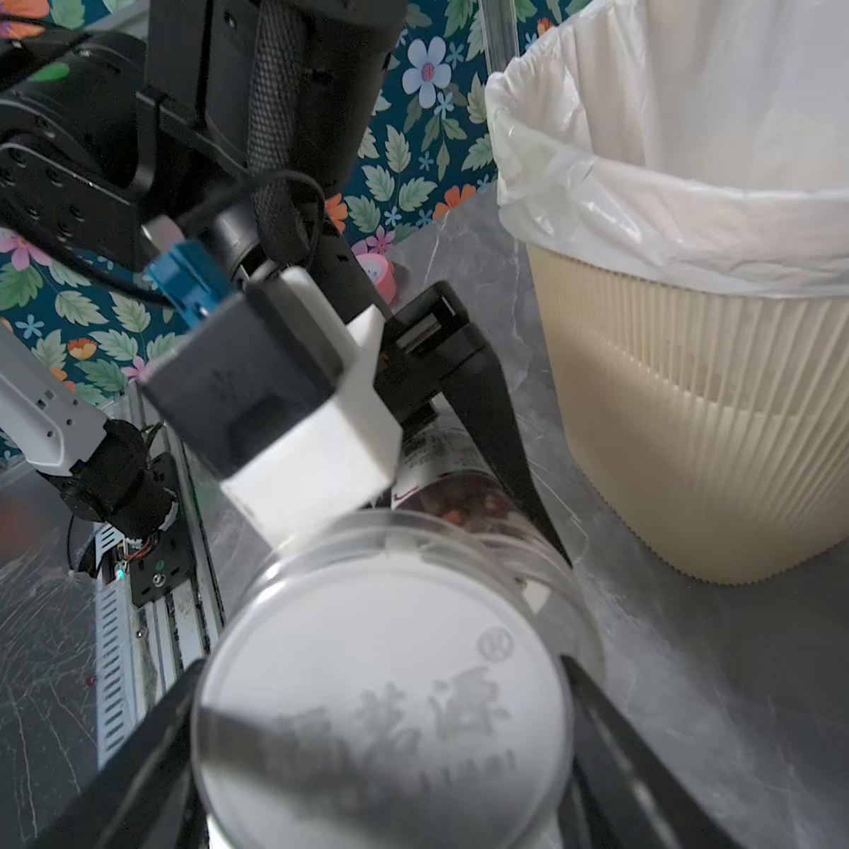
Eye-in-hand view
[request] Give the lateral move that would center the gripper on the lid at (385,712). I need it in mm. A rough figure will do.
[reply] 2 to the right
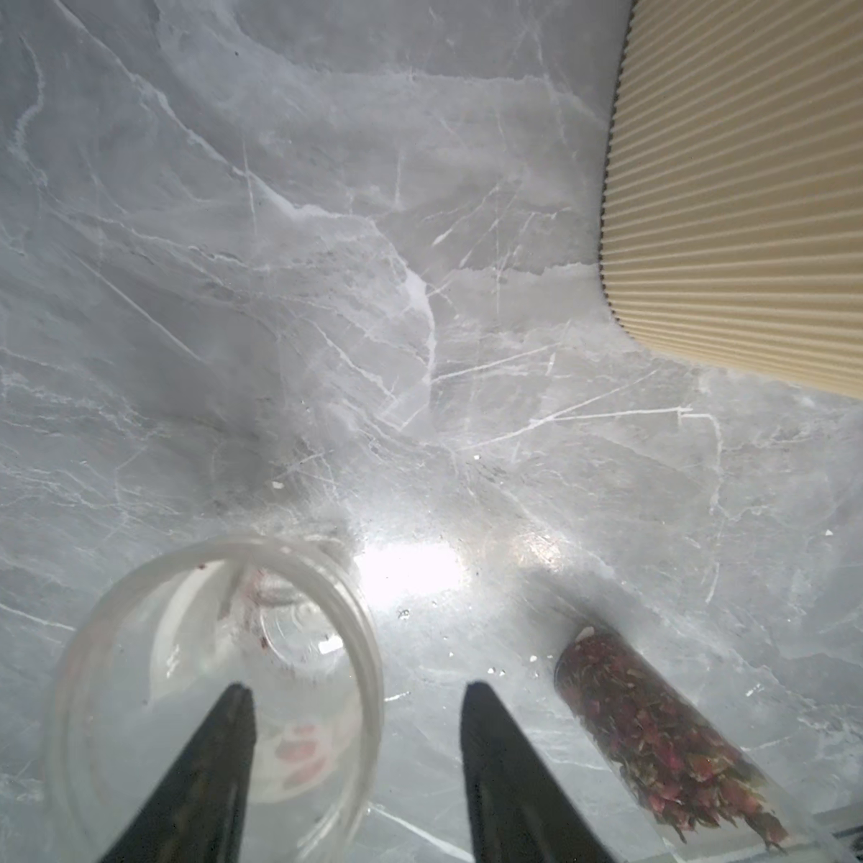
[request] Give the lateral move that would center the gripper on the liner-fitted cream ribbed bin at (842,223). I need it in mm. A rough figure will do.
[reply] 134 to the right
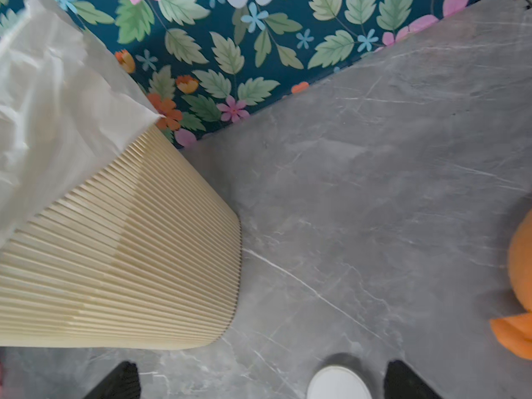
[request] Give the lateral move that would center the gripper on the white lid at (339,398). I need it in mm. A rough figure will do.
[reply] 83 to the right
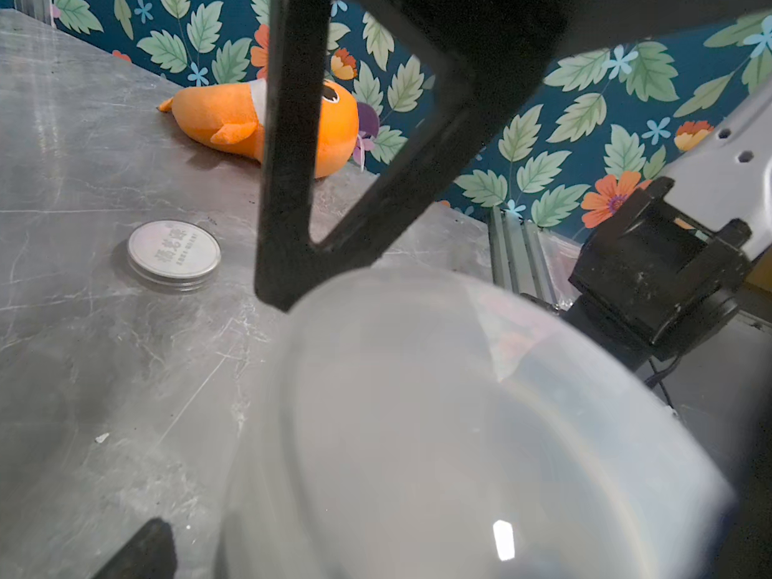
[request] Give the lateral move that would center the gripper on the round lid at (175,252). I need it in mm. A rough figure will do.
[reply] 123 to the left
